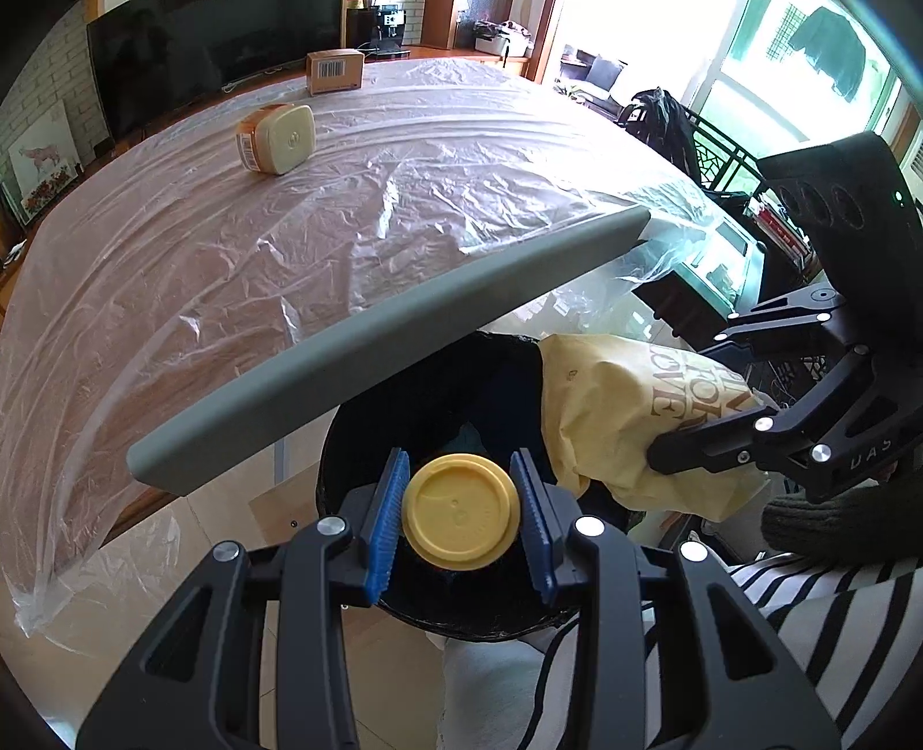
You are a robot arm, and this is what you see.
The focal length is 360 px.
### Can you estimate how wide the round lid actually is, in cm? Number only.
3.3

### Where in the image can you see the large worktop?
243,277

